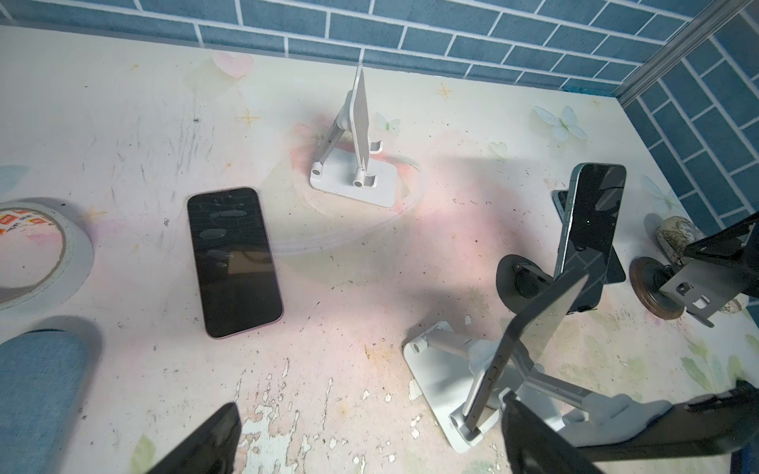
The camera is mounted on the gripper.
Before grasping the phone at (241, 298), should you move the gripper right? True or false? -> false
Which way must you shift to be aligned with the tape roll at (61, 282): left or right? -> Easy: left.
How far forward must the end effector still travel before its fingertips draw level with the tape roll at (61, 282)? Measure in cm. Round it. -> Looks like 14 cm.
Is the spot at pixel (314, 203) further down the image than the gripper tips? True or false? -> False.
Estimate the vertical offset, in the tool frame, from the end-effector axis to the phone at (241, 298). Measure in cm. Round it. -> The TCP, moving up or down in the gripper's frame to center on the phone at (241, 298), needs to go 7 cm down.
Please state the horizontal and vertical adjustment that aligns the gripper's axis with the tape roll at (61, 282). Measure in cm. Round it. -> Move 26 cm to the left and 3 cm down.
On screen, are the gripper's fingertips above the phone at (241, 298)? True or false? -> False.
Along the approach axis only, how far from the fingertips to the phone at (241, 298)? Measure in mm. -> Looks like 162 mm.
